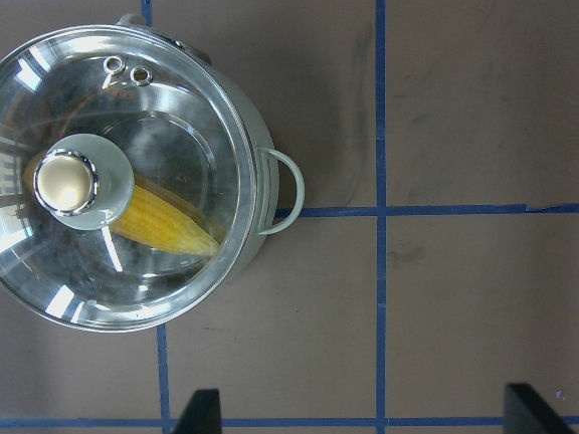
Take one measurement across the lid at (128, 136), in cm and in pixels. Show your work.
True size ≈ 23.5 cm
Edge pixels: (128, 26), (128, 329)
Size in the image = 329 - 26 = 303 px
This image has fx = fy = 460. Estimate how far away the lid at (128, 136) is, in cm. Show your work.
Distance from the camera = focal length * true size / size in the image = 460 * 23.5 / 303 = 35.7 cm
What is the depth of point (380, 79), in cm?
48.1
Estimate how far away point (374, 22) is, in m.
0.475
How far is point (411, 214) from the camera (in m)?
0.496
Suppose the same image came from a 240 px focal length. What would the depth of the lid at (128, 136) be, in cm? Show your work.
Distance from the camera = focal length * true size / size in the image = 240 * 23.5 / 303 = 18.6 cm
